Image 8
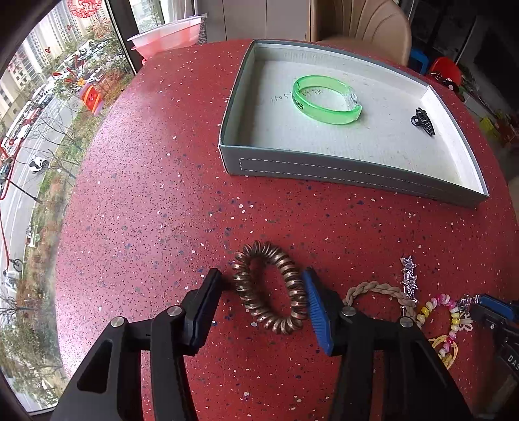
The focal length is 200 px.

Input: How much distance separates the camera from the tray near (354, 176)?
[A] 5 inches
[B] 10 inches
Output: [A]
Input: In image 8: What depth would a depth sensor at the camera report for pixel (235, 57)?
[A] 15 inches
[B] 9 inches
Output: [B]
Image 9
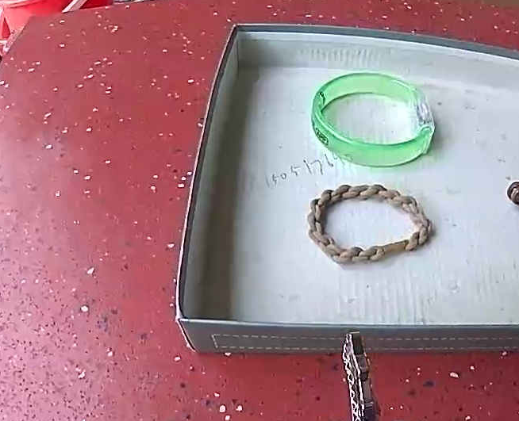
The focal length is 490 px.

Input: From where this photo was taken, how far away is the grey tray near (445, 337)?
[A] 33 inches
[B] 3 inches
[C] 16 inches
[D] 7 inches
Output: [D]
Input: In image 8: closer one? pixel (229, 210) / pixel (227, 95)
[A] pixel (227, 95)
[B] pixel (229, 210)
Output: [B]
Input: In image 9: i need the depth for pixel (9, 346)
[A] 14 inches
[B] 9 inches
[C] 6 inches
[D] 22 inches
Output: [B]
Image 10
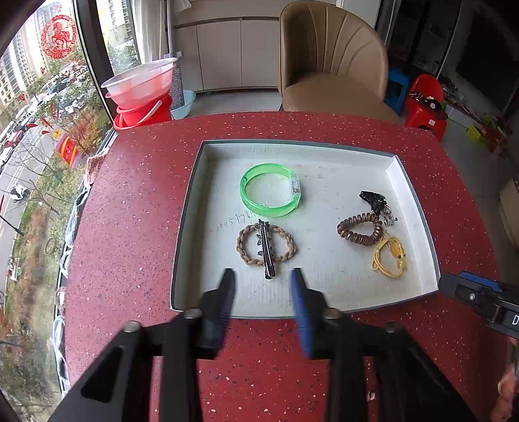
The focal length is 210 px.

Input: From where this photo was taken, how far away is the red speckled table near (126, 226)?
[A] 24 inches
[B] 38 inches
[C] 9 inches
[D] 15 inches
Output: [C]
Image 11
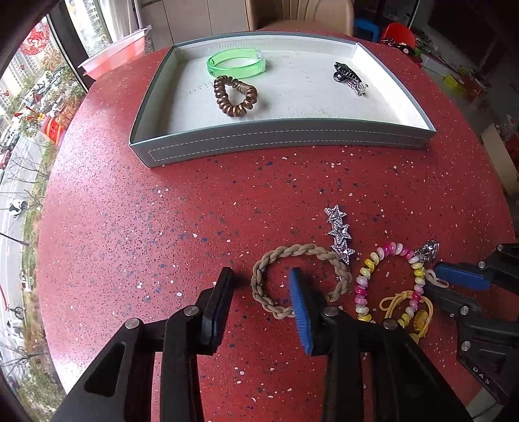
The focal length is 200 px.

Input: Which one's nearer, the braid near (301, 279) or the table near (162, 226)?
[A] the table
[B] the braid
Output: [B]
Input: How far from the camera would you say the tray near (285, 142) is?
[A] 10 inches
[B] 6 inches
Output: [B]
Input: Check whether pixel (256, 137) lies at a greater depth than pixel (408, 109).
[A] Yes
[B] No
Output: [B]
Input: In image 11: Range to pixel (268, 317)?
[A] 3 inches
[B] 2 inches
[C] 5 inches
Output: [C]
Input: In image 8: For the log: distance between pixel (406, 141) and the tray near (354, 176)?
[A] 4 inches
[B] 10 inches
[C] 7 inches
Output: [A]
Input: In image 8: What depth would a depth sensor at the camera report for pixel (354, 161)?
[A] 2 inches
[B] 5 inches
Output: [B]
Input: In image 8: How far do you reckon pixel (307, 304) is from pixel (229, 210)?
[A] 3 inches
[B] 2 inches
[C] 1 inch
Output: [A]
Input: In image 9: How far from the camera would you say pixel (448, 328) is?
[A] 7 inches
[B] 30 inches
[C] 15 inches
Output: [A]
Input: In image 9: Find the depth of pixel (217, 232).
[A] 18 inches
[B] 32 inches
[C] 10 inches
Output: [C]
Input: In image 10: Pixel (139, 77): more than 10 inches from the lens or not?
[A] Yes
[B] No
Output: [A]
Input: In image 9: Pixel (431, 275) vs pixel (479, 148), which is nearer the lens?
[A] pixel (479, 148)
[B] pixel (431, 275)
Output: [B]
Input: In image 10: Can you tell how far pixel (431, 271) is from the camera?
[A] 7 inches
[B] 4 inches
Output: [A]
